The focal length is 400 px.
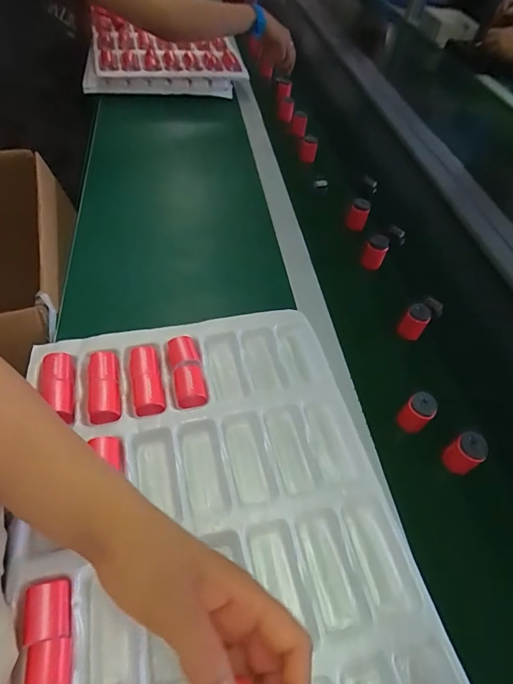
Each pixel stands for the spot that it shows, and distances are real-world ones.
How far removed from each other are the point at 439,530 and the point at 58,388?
549 mm

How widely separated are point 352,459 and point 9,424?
29.7cm

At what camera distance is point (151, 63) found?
0.844 metres

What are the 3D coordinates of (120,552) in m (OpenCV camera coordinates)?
(-0.078, 0.120, 0.232)

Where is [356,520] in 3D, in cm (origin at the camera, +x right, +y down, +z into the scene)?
(9.1, 16.4, 37.0)

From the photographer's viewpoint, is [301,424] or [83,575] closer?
[83,575]

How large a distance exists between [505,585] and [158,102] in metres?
1.052

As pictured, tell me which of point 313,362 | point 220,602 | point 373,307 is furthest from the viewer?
point 373,307

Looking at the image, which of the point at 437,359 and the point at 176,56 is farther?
the point at 176,56

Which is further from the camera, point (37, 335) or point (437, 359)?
point (437, 359)

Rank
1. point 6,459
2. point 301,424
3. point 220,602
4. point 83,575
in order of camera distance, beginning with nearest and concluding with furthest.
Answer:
point 220,602, point 6,459, point 83,575, point 301,424

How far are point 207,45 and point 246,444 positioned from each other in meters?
0.939

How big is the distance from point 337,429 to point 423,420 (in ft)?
0.311

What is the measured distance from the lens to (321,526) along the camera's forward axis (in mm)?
357

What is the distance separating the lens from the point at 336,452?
0.405 meters

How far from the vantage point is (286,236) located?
0.655 m

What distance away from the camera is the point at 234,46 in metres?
0.974

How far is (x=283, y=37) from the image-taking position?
86.3cm

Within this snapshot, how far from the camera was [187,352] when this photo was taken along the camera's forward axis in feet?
1.452

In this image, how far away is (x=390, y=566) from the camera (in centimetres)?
34.3

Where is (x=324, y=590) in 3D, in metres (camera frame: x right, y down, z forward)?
(0.056, 0.206, 0.335)

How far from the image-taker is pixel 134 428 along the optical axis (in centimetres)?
39.3

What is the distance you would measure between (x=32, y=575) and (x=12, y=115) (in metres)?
0.998
